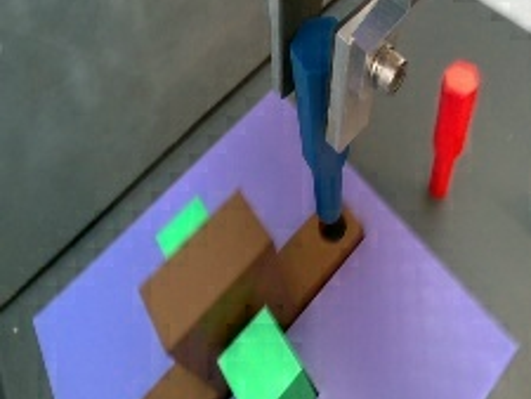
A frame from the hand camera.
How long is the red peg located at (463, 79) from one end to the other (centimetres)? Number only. 9.9
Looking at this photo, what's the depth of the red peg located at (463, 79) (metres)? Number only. 0.240
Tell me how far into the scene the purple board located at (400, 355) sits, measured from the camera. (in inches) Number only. 8.6
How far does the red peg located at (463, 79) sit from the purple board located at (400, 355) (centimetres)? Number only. 13.7
